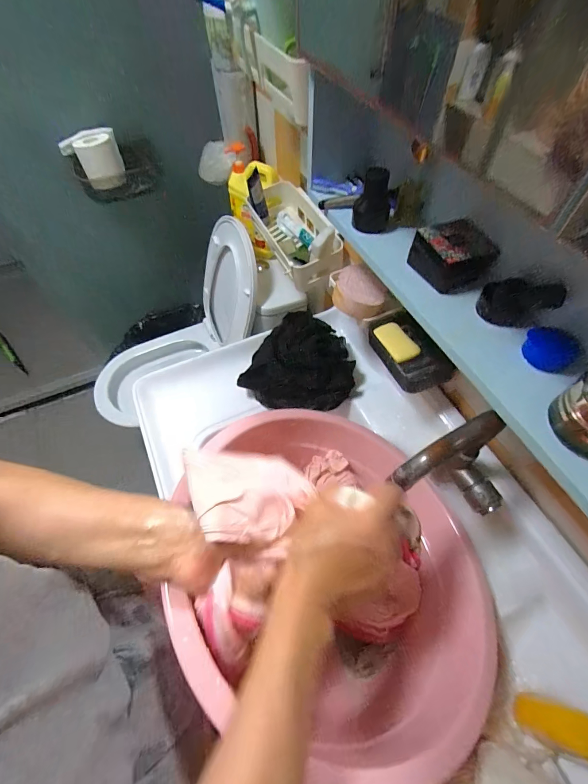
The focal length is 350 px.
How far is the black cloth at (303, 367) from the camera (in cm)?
66.5
